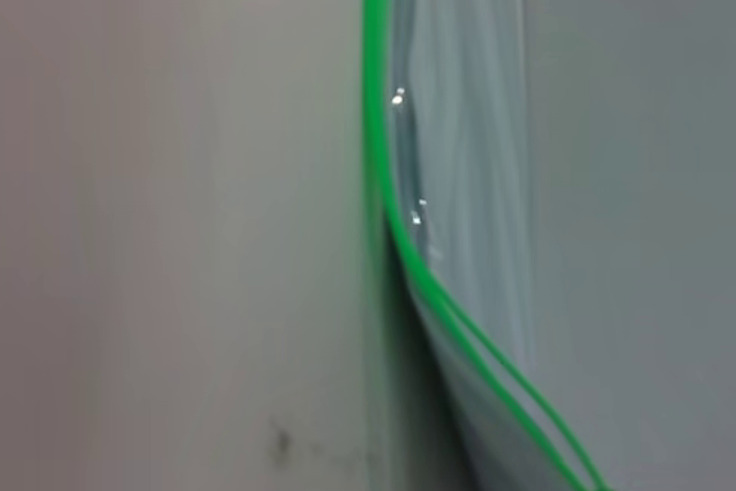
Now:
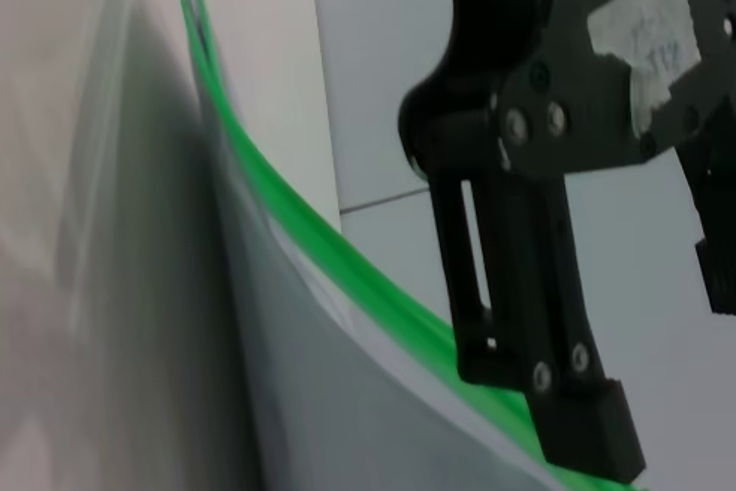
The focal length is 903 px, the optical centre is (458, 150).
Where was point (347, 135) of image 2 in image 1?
out of view
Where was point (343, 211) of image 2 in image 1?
out of view
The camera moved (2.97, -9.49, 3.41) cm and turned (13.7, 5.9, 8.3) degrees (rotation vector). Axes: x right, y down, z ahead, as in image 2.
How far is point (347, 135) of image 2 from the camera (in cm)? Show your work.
Match in image 1: out of view, so can't triangulate
Estimated depth ≈ 58.9 cm
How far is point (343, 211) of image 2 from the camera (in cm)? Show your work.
Match in image 1: out of view, so can't triangulate
Estimated depth ≈ 56.2 cm
